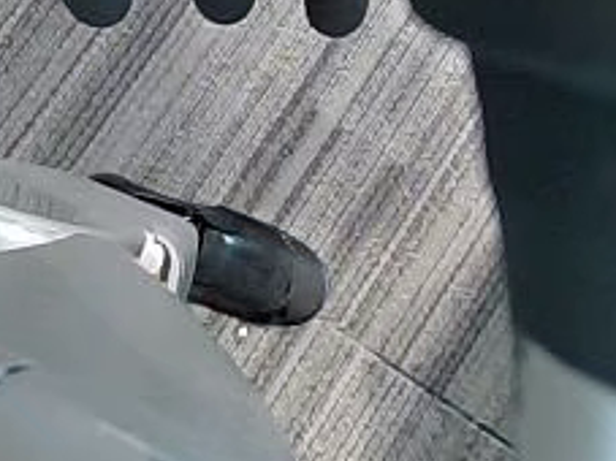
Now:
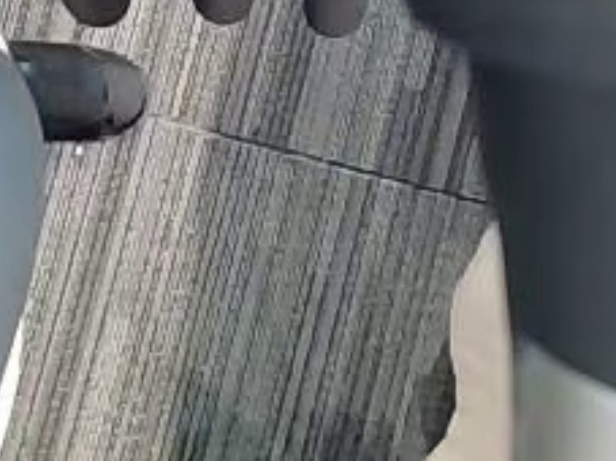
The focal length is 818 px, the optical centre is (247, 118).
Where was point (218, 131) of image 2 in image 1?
[378, 357]
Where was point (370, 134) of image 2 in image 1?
hidden
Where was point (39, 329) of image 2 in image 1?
out of view
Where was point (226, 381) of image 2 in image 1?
out of view
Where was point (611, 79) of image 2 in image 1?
on the gripper
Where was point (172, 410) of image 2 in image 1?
out of view
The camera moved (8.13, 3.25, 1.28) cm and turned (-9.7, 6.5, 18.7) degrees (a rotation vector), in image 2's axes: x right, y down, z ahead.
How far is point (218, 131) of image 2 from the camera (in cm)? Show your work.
In image 1: (378, 357)
Lens distortion: small
With the camera's turn undone = (378, 357) rotated by (9.7, -6.5, -18.7) degrees = (328, 175)
Disparity in x = 328 − 218 = 110 px
Pixels from centre = 328 − 247 = 81 px
Depth = (focal length × move right − pixels from centre × move ahead) / disparity = (818 × 8.13 − 81 × 1.28) / 110 = (6650.34 − 103.68) / 110 = 6546.66 / 110 = 59.5 cm
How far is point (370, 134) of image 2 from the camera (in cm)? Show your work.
In image 1: hidden, so can't triangulate
Depth ≈ 62.1 cm
